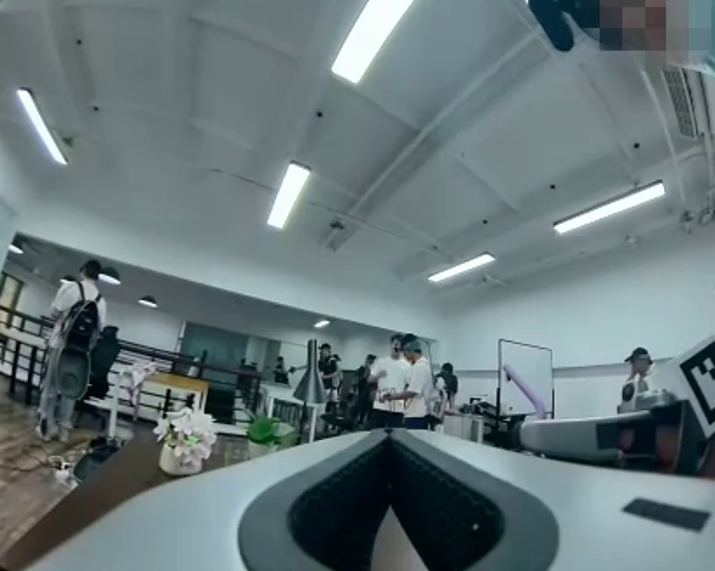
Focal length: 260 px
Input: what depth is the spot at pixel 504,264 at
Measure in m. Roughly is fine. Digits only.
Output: 4.1
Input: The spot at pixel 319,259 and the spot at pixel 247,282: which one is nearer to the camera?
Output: spot at pixel 247,282
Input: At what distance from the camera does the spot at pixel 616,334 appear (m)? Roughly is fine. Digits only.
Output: 2.7
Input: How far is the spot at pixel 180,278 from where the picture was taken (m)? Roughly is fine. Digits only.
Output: 3.7
